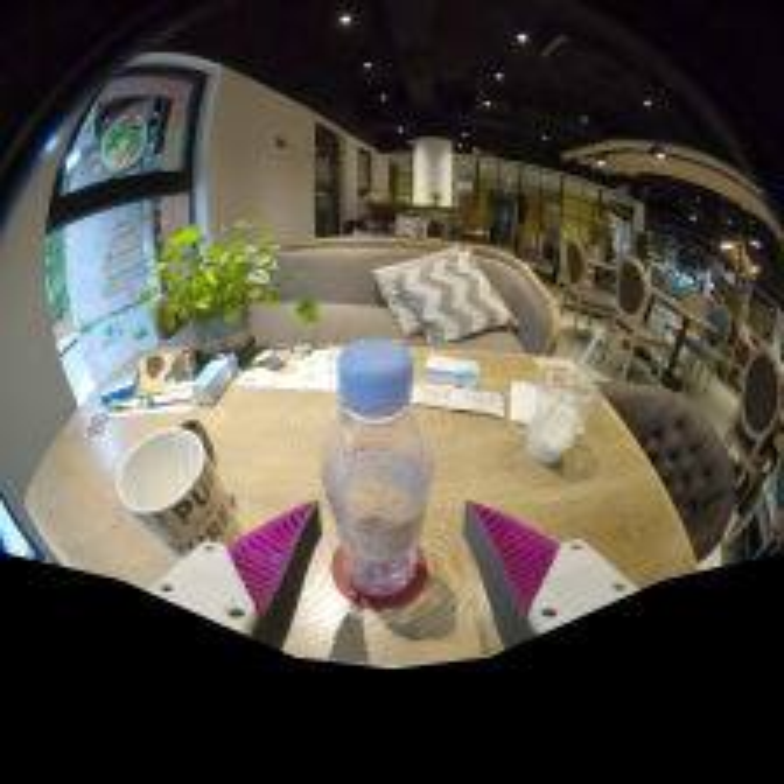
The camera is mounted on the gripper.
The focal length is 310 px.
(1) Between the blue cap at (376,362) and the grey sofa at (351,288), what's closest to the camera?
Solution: Closer: the blue cap
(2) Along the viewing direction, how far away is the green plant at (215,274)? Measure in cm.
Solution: Looks like 45.4 cm.
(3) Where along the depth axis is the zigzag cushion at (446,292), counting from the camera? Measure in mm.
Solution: Roughly 1190 mm from the viewpoint.
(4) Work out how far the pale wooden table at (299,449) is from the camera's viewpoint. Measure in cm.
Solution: 38.4 cm from the camera.
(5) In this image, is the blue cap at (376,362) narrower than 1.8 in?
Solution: Yes
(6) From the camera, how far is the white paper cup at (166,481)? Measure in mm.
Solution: 209 mm from the camera.
